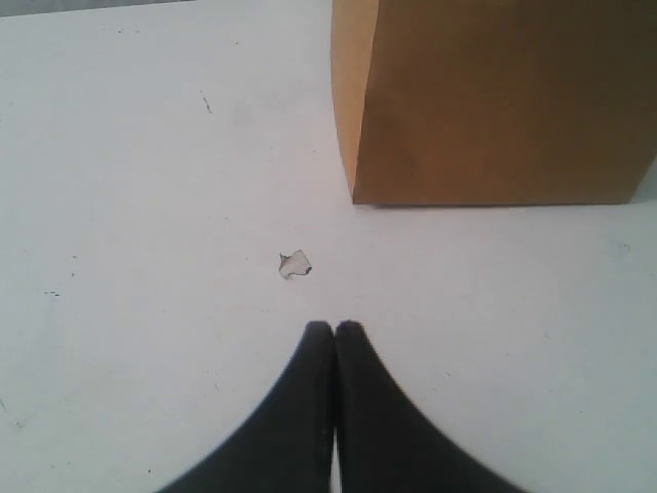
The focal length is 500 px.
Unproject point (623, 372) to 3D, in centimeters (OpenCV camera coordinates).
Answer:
(16.4, 8.2, 28.1)

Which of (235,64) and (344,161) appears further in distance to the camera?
(235,64)

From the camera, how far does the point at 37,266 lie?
1.099 ft

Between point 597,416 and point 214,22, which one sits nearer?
point 597,416

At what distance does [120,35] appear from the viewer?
2.091ft

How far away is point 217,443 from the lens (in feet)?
0.814

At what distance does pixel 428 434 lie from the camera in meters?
0.074

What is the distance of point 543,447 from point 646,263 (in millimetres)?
168

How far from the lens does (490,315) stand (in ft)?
1.014

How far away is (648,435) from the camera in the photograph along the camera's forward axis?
25.4 centimetres

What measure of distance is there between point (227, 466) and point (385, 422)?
2.4 cm

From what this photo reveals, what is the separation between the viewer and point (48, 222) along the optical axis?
0.368m

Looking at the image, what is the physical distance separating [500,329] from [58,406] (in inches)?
9.69

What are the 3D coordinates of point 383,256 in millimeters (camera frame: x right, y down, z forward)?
(39, 22, 346)

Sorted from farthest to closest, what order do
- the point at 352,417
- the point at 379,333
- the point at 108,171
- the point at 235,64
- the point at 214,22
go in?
the point at 214,22, the point at 235,64, the point at 108,171, the point at 379,333, the point at 352,417

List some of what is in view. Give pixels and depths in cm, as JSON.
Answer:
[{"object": "scrap", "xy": [295, 263], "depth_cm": 33.9}]

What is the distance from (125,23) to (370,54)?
51.7cm

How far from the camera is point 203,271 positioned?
0.333 m
